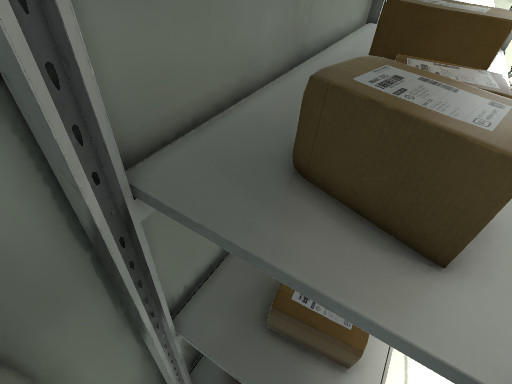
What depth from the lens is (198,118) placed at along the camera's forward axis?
0.471 metres

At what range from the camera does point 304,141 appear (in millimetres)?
341

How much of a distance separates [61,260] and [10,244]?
0.070m

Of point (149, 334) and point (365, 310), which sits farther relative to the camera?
point (149, 334)

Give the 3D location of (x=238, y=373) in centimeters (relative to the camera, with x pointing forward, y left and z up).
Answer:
(58.9, 3.7, -38.0)

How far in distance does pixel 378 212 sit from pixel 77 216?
0.351 metres

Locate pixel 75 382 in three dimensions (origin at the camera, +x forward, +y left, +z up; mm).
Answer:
(476, 305, -322)

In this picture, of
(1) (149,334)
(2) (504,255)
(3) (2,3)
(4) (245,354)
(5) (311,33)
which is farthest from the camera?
(5) (311,33)

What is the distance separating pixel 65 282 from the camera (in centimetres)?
37.2

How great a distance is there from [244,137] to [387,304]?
294 millimetres

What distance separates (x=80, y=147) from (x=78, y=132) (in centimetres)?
1.6

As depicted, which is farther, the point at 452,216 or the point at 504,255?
the point at 504,255

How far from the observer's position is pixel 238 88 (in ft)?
1.765

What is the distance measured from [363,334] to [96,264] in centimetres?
50.2

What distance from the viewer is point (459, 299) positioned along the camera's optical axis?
0.259m

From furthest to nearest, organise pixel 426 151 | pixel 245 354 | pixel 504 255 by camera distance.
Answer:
pixel 245 354 > pixel 504 255 > pixel 426 151

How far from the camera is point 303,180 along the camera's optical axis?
369mm

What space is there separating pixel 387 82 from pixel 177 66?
0.880 ft

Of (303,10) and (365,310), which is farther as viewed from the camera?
(303,10)

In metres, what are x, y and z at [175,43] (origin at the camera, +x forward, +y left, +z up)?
(0.368, 0.105, 0.194)

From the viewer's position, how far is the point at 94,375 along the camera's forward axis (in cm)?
51.5

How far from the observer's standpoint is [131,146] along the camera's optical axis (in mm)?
374

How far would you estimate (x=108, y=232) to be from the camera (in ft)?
1.107
